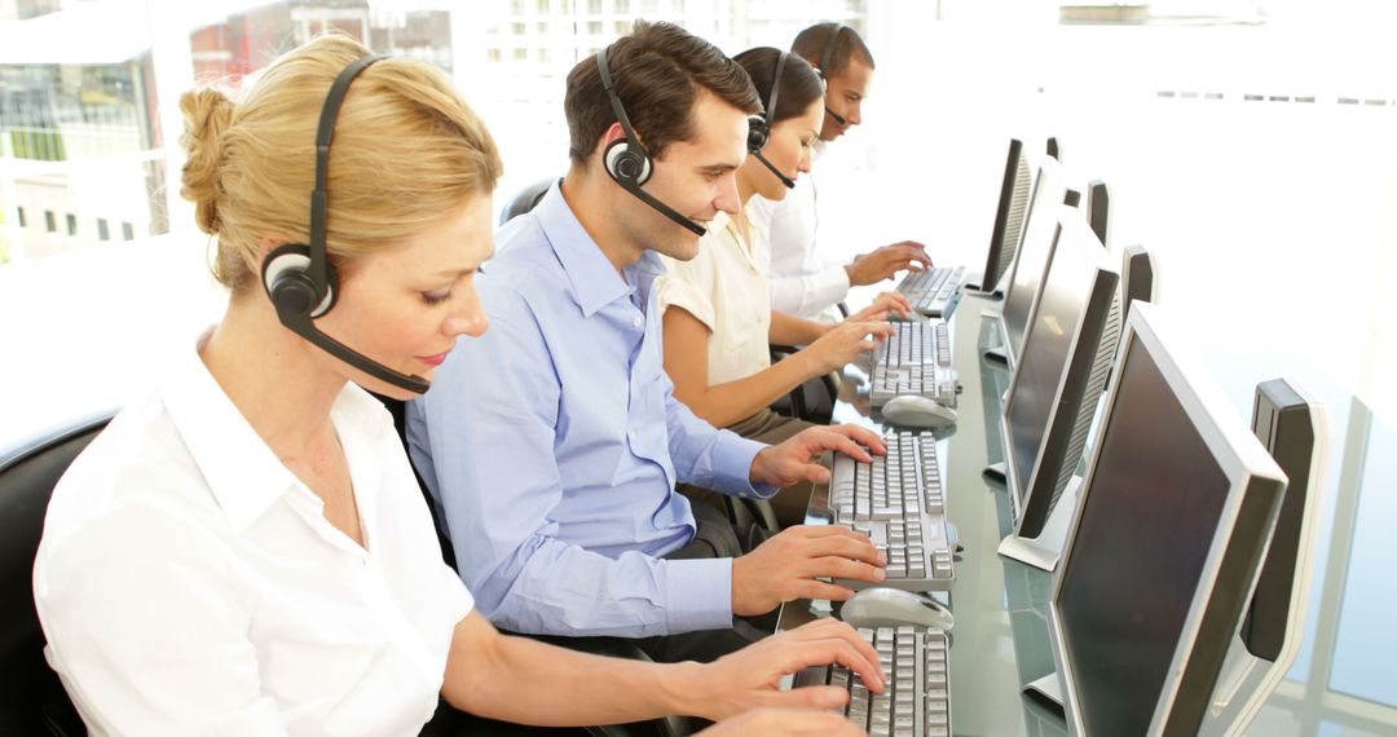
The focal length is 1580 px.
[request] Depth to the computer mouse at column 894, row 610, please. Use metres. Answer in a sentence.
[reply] The depth at the computer mouse at column 894, row 610 is 1.39 metres.
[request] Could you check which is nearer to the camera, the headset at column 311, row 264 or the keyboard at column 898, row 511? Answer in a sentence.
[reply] Comparing how far the headset at column 311, row 264 and the keyboard at column 898, row 511 are from the camera, the nearer is the headset.
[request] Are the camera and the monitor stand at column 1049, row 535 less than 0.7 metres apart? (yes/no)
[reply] no
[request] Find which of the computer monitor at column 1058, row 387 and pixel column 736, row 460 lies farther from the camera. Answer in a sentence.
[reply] Between the computer monitor at column 1058, row 387 and pixel column 736, row 460, the more distant from the lens is pixel column 736, row 460.
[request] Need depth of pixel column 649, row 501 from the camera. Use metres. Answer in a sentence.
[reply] The depth at pixel column 649, row 501 is 1.63 metres.
